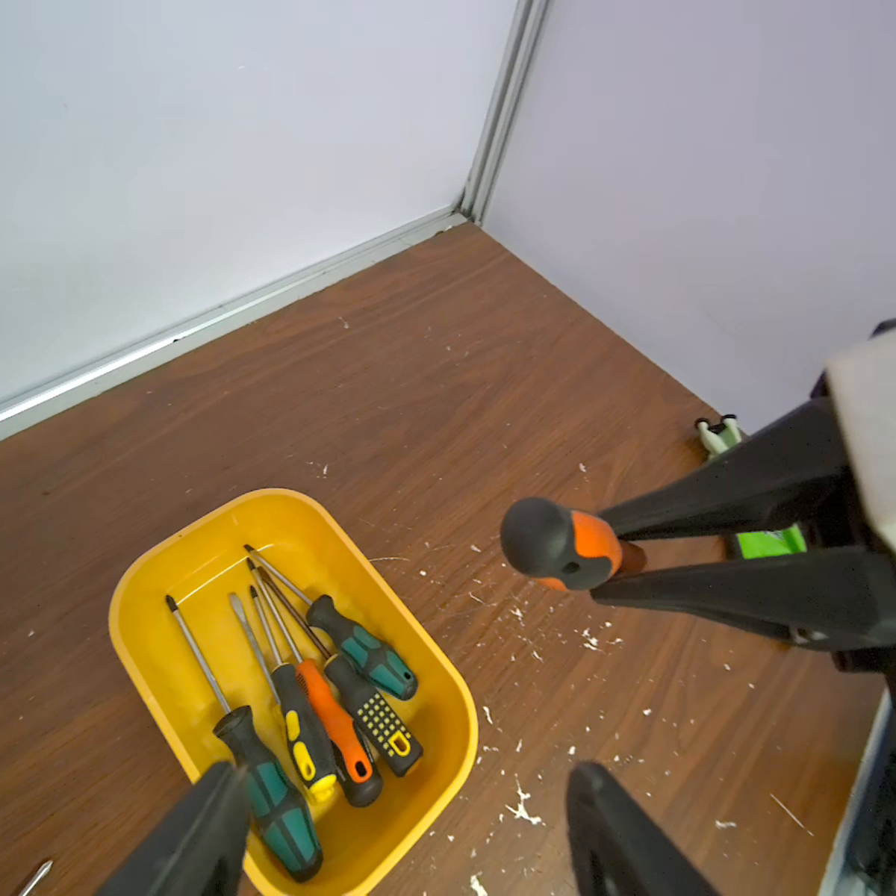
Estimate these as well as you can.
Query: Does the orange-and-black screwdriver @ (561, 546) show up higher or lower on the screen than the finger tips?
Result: The orange-and-black screwdriver @ (561, 546) is higher in the shot.
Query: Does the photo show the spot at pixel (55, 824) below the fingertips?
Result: Yes.
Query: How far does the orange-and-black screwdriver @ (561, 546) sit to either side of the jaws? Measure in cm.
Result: That's 4.6 cm right.
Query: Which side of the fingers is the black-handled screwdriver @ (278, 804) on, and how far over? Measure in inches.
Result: My estimate is 3.1 in left.
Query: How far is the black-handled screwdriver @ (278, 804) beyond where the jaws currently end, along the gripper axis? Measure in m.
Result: The black-handled screwdriver @ (278, 804): 0.136 m.
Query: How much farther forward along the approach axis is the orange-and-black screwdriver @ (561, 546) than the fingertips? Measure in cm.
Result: 5.7 cm or so.
